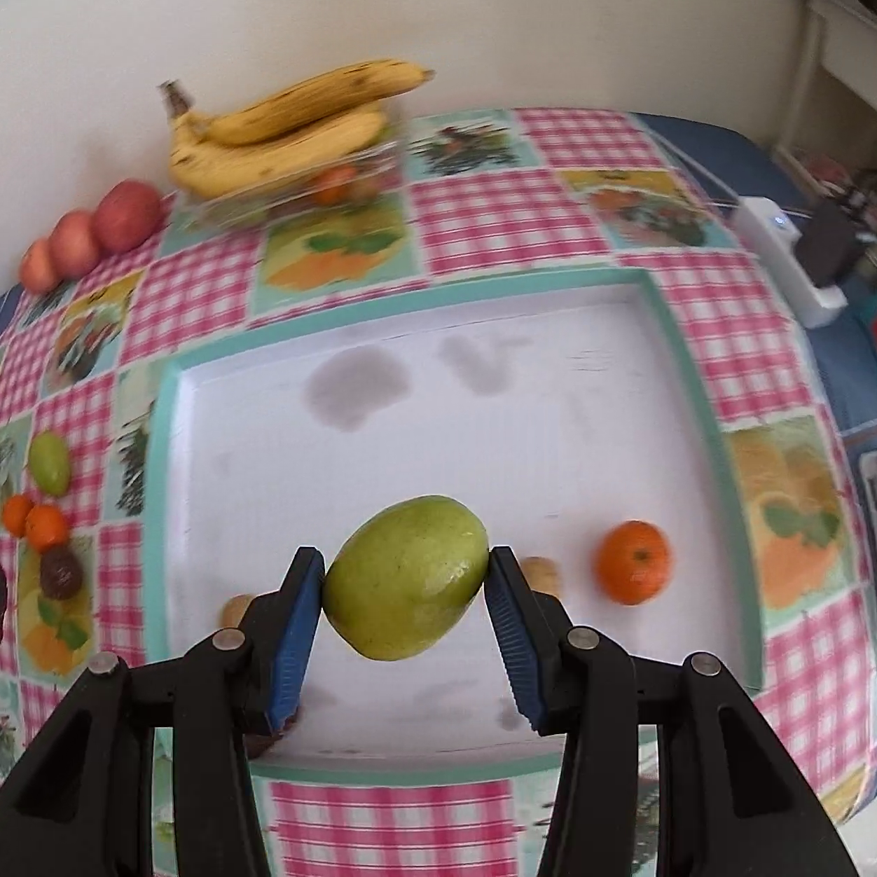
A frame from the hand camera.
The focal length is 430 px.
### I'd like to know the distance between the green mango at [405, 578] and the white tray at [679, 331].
189 millimetres

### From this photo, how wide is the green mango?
50 millimetres

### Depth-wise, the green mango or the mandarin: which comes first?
the green mango

